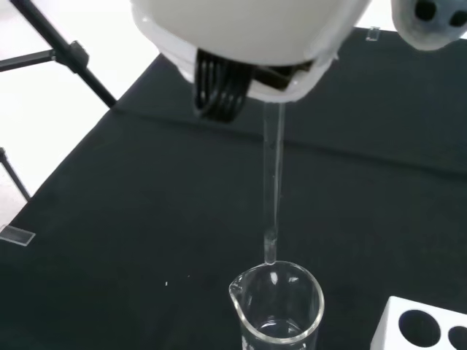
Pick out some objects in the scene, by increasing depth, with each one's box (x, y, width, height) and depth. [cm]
- clear glass beaker: [229, 261, 95, 89]; 39.7 cm
- black tripod: [0, 0, 116, 201]; 66.0 cm

